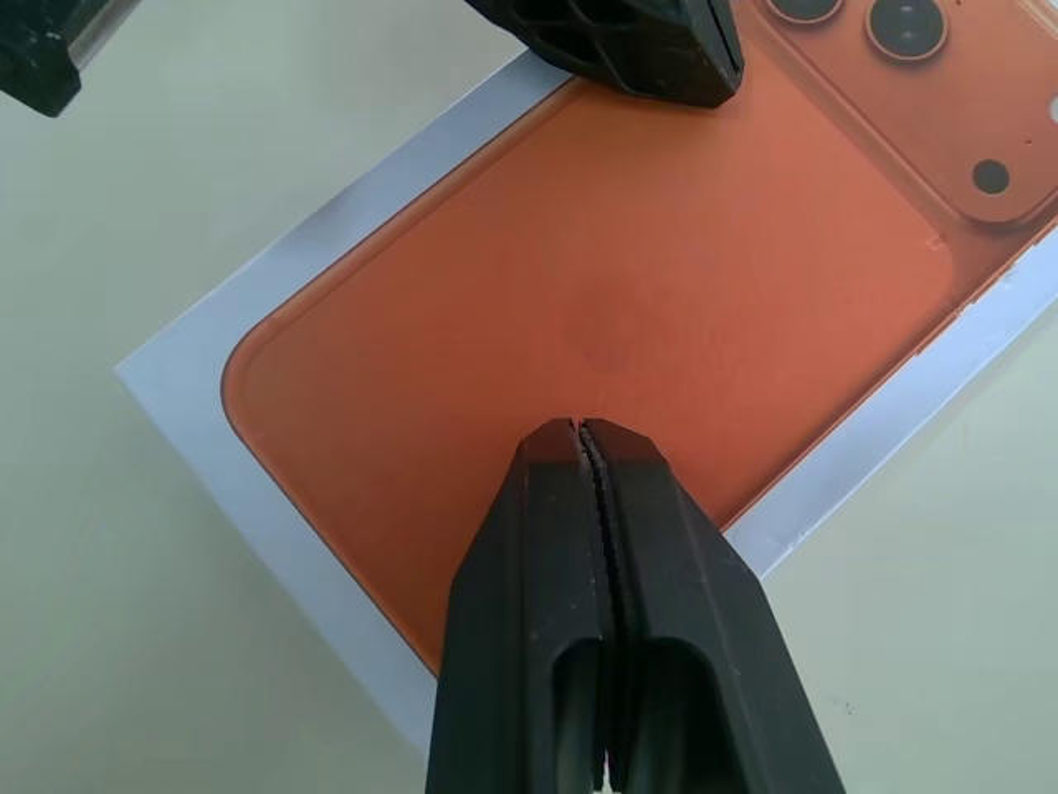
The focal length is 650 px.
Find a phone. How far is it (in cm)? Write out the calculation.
Location: (700, 280)
Edge pixels: (334, 551), (849, 139)
Size in pixels = √((849 - 334)² + (551 - 139)²) = 660 px
Real size ≈ 11.2 cm
Distance = focal length · real size / size in pixels = 650 · 11.2 / 660 = 11.0 cm
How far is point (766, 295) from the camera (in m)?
0.108
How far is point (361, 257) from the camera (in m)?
0.107
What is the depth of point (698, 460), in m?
0.101
